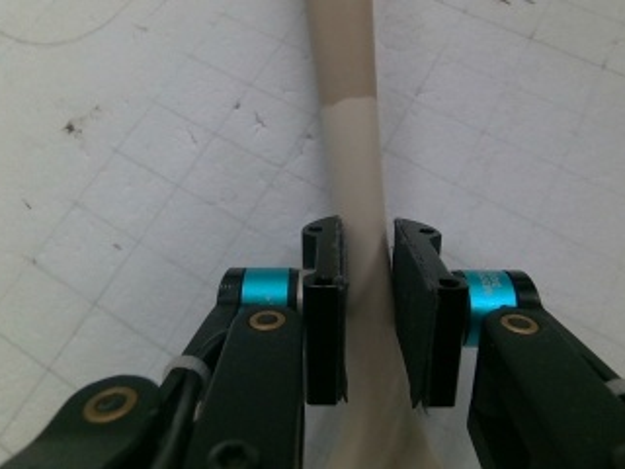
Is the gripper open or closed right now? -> Nearly closed, around the object
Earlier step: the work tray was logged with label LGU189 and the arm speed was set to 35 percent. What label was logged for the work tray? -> LGU189
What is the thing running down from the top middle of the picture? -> It is a long, pale beige utensil-like object with a darker tan section at the top.
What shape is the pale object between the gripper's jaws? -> It is long and narrow, widening toward the bottom of the picture.
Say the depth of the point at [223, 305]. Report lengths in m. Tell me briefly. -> Roughly 0.079 m.
